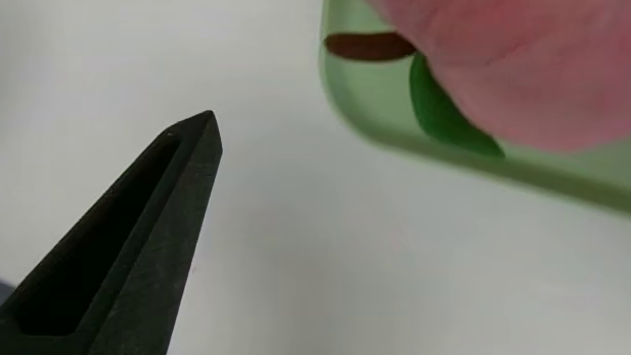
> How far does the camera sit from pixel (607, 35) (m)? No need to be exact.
roughly 0.15 metres
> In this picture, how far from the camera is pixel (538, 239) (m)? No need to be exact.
roughly 0.25 metres
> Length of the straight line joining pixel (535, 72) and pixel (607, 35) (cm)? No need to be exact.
roughly 2 centimetres
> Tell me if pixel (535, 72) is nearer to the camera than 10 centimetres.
no
